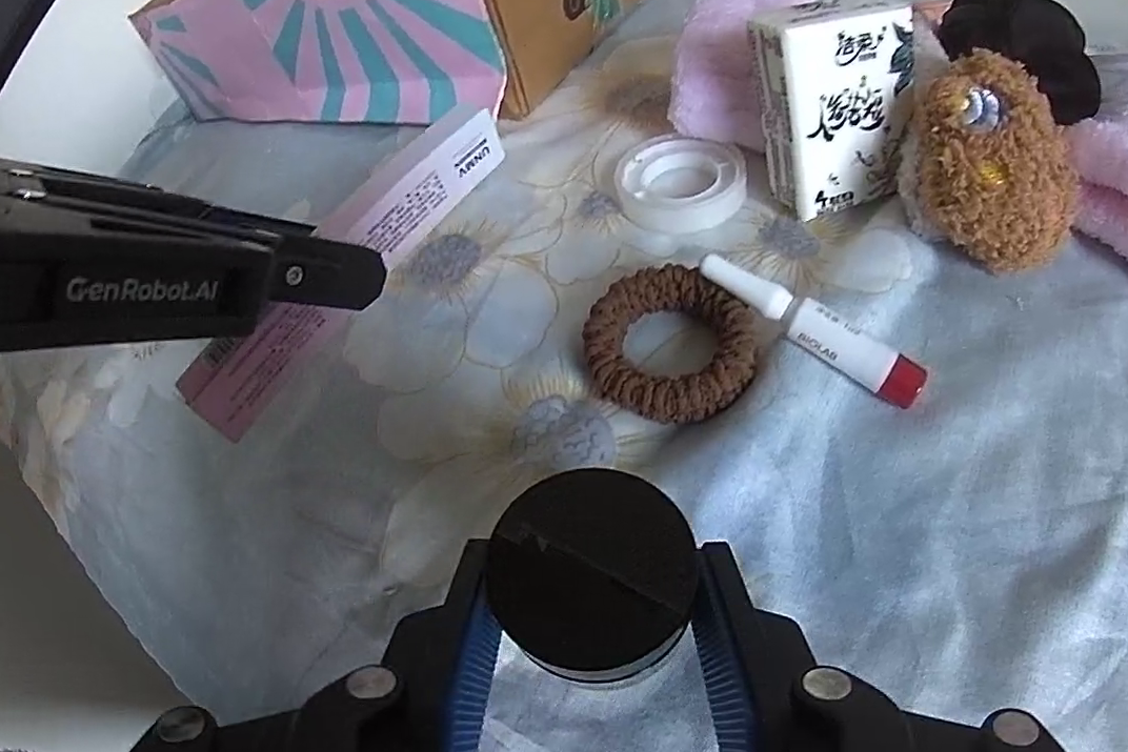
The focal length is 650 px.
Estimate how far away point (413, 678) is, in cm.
7.7
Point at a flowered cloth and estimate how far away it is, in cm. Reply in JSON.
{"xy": [1068, 519], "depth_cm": 11.6}
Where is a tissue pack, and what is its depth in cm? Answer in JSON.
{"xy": [828, 100], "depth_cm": 15.3}
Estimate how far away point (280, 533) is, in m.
0.163
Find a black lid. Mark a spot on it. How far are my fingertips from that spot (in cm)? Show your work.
Where the fingertips would meet: at (596, 572), depth ≈ 12.9 cm
Black lid: at (589, 573), depth ≈ 9.9 cm
Ahead = object depth - fingertip depth = 9.9 - 12.9 = -3.0 cm
Right of the fingertips ≈ -0.1 cm
Down from the fingertips ≈ -0.8 cm
Total distance = √(ahead² + right² + down²) = √((-3.0)² + (-0.1)² + (-0.8)²) = 3.1 cm
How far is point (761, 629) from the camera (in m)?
0.087
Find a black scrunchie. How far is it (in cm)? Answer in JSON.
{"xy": [1021, 21], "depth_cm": 15.0}
